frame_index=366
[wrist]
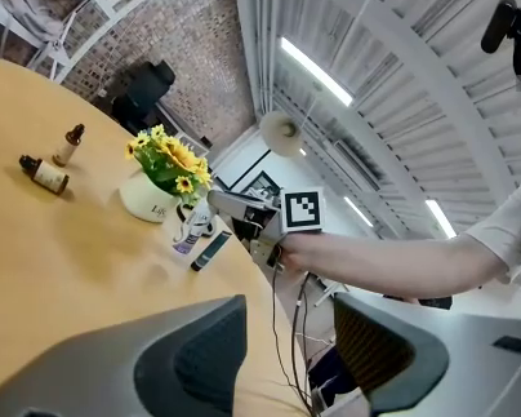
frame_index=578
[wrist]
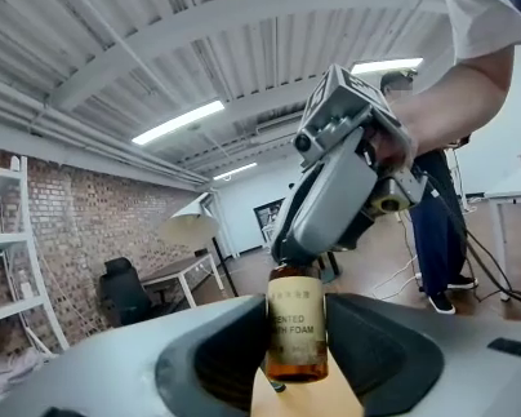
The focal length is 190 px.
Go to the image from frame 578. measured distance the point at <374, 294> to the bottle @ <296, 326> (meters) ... 2.07
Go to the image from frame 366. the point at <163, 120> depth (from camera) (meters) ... 2.39
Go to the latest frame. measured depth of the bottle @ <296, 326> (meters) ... 0.09
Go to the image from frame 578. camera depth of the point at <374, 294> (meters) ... 1.65
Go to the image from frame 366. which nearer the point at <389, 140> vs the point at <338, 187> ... point at <389, 140>
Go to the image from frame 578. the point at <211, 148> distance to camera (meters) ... 4.49
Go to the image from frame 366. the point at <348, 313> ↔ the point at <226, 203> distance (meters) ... 0.26
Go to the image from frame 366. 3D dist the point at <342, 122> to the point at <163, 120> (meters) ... 2.70
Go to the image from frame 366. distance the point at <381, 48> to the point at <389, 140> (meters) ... 1.53
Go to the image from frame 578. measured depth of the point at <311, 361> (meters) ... 0.08
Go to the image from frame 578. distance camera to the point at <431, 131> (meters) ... 0.16
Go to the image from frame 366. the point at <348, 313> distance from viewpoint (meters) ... 0.09
